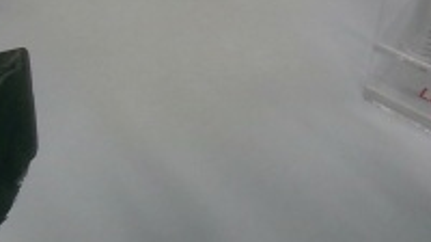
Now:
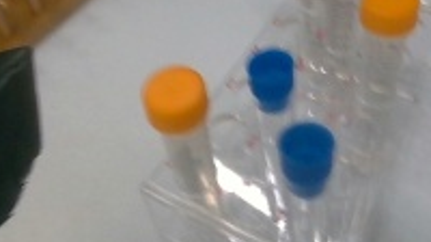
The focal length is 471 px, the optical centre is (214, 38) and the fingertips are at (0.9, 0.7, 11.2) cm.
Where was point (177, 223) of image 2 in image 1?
[408, 14]
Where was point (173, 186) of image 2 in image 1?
out of view
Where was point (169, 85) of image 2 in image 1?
out of view
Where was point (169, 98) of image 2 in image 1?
out of view
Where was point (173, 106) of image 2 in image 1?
out of view
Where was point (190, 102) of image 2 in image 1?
out of view
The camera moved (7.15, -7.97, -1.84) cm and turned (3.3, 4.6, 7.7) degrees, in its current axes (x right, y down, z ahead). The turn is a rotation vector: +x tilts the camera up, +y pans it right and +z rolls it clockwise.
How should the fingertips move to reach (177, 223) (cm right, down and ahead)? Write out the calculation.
Match in image 1: (408, 14)
Lens distortion: small
Corrected for the turn = (408, 14) rotated by (-3.3, -4.6, -7.7) degrees = (362, 19)
Parallax in y = 19 − 223 = -204 px
Pixels from centre = 19 − 38 = -19 px
Depth = (focal length × move down − pixels from centre × move ahead) / parallax = (471 × (-7.97) − (-19) × (-1.84)) / (-204) = (-3753.87 − 34.96) / (-204) = -3788.83 / (-204) = 18.6 cm
Right of the camera = (x − centre x) × depth / focal length = (177 − 214) × 18.6 / 471 = -1.5 cm
Down from the camera = (y − centre y) × depth / focal length = (223 − 38) × 18.6 / 471 = 7.3 cm
Offset = (right, down, depth) − fingertips = (-1.5, 7.3, 18.6) − (0.9, 0.7, 11.2) = (-2.4, 6.6, 7.4) cm
Between the fingers? no
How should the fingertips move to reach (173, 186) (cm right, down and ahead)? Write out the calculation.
Match in image 1: out of view, so can't triangulate
Estimated depth ≈ 18.0 cm
Right of the camera = (x − centre x) × depth / focal length = (173 − 214) × 18.0 / 471 = -1.6 cm
Down from the camera = (y − centre y) × depth / focal length = (186 − 38) × 18.0 / 471 = 5.7 cm
Offset = (right, down, depth) − fingertips = (-1.6, 5.7, 18.0) − (0.9, 0.7, 11.2) = (-2.5, 5.0, 6.8) cm
Between the fingers? no
